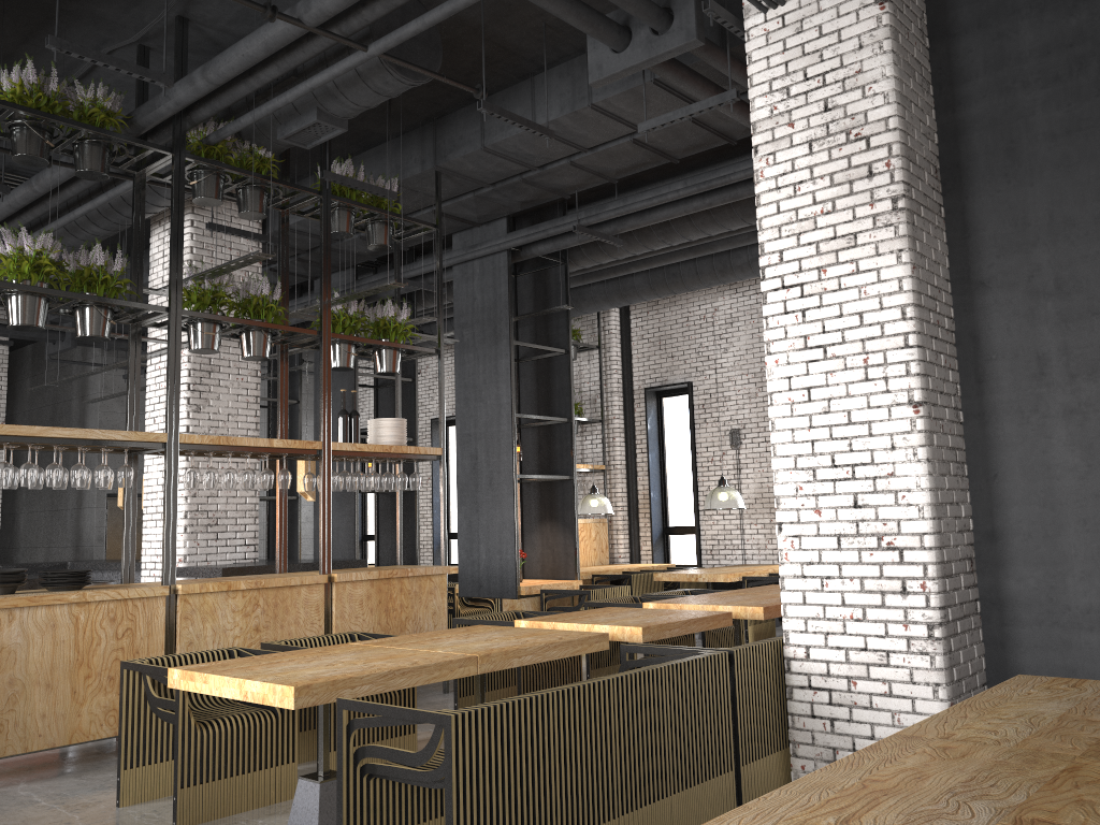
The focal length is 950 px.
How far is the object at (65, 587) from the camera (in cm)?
596.0
